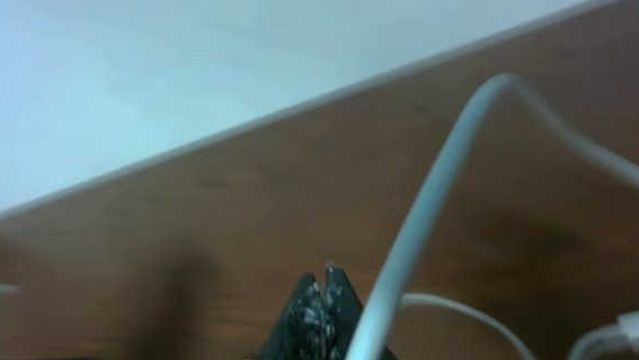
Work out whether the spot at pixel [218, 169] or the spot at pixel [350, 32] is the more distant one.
the spot at pixel [218, 169]
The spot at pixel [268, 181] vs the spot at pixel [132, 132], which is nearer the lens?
the spot at pixel [268, 181]
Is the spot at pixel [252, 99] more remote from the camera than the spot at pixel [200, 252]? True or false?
true
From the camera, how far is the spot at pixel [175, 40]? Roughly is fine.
51 cm
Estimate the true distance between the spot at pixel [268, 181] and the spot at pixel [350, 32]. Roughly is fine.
24 cm
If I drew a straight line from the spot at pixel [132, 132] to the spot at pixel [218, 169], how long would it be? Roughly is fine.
19 cm
